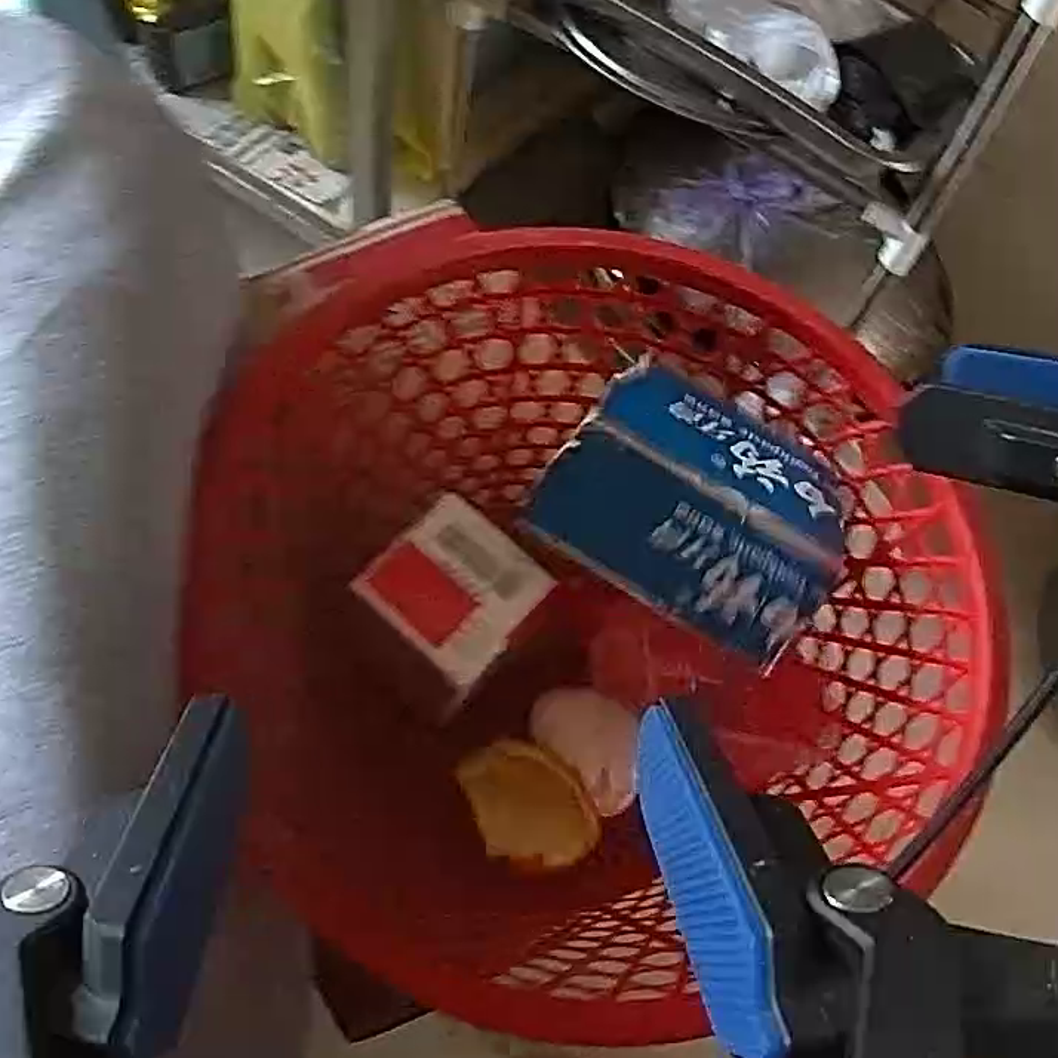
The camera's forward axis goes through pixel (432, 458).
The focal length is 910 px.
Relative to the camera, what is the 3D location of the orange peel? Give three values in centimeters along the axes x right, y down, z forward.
[3.1, 10.9, 29.9]

